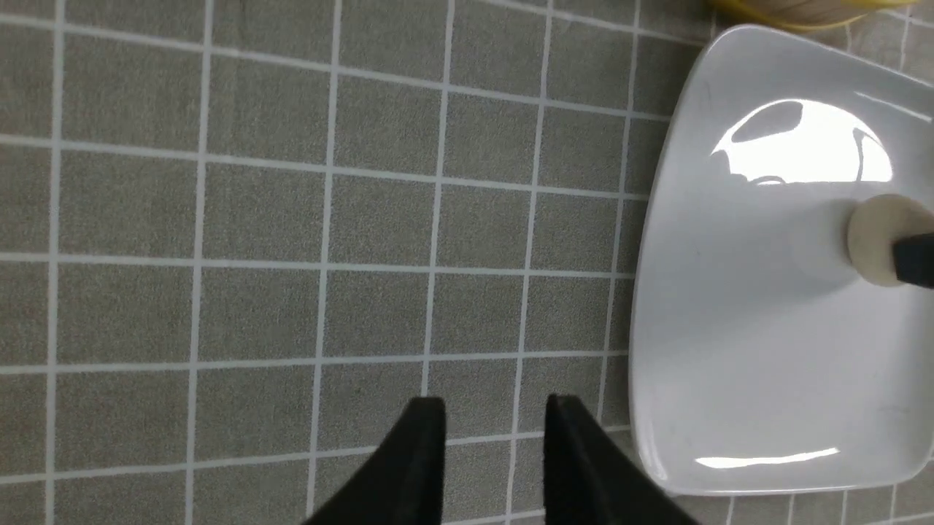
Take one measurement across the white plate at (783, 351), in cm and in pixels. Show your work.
Actual size ~ 24.6 cm
Edges: (782, 33), (782, 491)
Apparent size = 491 - 33 = 458 px
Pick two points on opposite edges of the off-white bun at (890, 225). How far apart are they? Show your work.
Actual size ~ 4.6 cm
Edges: (860, 274), (908, 198)
Apparent size = sqrt((908 - 860)**2 + (274 - 198)**2) = 90 px
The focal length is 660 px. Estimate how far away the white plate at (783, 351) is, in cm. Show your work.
Depth = focal length * actual size / apparent size = 660 * 24.6 / 458 = 35.4 cm
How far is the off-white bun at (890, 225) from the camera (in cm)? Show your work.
Depth = focal length * actual size / apparent size = 660 * 4.6 / 90 = 33.7 cm
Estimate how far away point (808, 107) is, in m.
0.360
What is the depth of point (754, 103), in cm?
34.3
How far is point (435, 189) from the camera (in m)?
0.294
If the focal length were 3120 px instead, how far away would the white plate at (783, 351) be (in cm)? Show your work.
Depth = focal length * actual size / apparent size = 3120 * 24.6 / 458 = 167.6 cm
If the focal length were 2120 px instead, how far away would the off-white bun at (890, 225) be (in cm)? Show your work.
Depth = focal length * actual size / apparent size = 2120 * 4.6 / 90 = 108.4 cm
